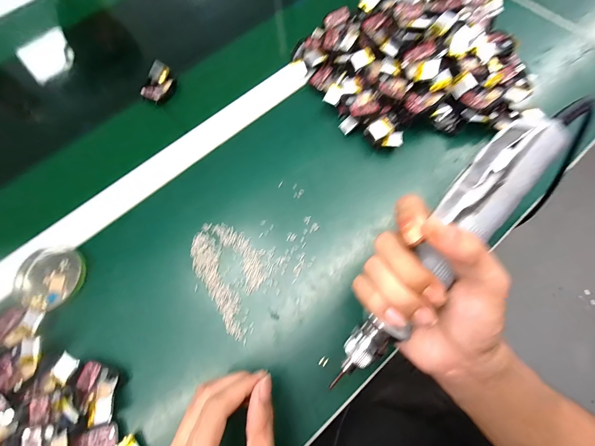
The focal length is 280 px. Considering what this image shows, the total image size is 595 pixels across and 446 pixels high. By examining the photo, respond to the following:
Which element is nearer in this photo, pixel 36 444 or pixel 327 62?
pixel 36 444

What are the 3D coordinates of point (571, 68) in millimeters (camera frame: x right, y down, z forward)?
(356, -202, 367)

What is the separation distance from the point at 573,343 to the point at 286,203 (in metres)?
1.208

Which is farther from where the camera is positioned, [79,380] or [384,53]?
[384,53]

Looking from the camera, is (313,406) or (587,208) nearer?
(313,406)

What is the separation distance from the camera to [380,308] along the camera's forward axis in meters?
0.173

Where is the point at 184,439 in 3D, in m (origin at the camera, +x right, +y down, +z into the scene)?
(-0.071, 0.136, 0.176)

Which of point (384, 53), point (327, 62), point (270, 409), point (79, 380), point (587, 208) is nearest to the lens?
point (270, 409)

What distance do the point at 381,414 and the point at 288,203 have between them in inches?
11.34

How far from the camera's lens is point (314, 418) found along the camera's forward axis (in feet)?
0.821

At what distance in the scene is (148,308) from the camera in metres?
0.293

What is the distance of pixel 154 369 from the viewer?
0.274m

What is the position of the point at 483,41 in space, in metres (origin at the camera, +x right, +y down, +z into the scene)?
(0.220, -0.214, 0.332)

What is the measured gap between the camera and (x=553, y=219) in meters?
1.411

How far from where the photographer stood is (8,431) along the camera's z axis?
0.226m

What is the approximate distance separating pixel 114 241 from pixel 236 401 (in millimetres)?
218

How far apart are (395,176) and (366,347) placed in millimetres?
205

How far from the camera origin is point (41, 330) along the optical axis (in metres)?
0.255

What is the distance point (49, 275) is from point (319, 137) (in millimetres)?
327

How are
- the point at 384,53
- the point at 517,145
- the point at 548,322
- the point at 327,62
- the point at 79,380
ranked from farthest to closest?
the point at 548,322, the point at 327,62, the point at 384,53, the point at 79,380, the point at 517,145

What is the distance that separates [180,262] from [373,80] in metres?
0.309

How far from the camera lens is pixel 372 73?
338mm

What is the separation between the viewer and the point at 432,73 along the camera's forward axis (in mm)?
299
